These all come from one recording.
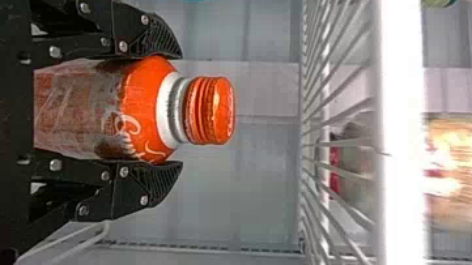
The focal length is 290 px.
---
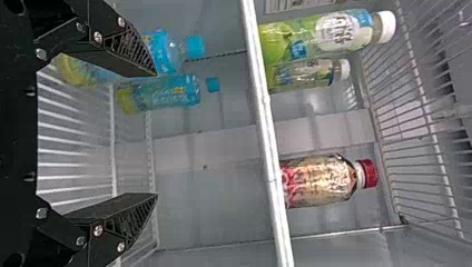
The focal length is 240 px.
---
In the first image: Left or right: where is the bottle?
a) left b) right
a
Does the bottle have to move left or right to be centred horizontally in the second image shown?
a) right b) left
b
